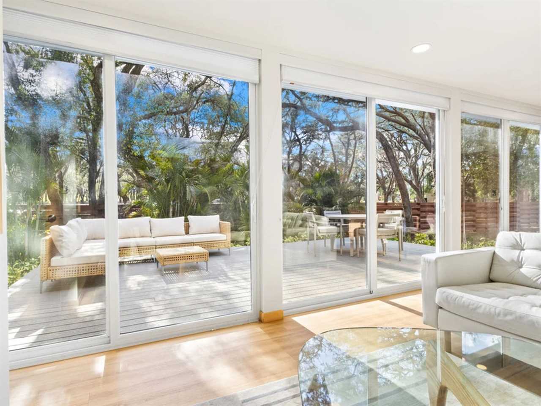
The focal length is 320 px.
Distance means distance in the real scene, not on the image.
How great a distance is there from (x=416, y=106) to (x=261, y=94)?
6.87ft

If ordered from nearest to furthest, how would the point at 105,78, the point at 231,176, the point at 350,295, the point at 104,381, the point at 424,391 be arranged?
the point at 424,391
the point at 104,381
the point at 105,78
the point at 231,176
the point at 350,295

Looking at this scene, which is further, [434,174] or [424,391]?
[434,174]

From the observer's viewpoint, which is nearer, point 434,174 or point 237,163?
point 237,163

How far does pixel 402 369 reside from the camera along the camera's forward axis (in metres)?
1.46

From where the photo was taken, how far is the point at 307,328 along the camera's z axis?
2.80 m

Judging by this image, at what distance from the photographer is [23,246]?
225cm

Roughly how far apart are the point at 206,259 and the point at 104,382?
3.84 ft

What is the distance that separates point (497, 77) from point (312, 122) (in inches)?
90.3

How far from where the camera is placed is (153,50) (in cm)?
253

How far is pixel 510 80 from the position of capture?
3.80 metres

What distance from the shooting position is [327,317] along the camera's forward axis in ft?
10.0

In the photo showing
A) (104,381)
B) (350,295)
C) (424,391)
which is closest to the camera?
(424,391)

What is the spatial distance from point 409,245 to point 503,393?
2.70 meters

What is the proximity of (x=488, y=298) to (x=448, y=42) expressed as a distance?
217 centimetres

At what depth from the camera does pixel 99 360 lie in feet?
7.48

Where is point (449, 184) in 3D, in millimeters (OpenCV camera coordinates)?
(2271, -239, 4086)

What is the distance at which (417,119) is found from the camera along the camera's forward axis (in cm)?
395

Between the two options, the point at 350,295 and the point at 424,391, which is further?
the point at 350,295

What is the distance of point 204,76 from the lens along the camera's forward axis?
9.29 feet

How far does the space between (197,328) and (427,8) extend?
121 inches

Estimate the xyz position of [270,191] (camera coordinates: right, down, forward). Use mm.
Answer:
(2, -108, 3002)

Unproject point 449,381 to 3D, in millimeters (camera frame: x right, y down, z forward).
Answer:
(765, 763, 1380)
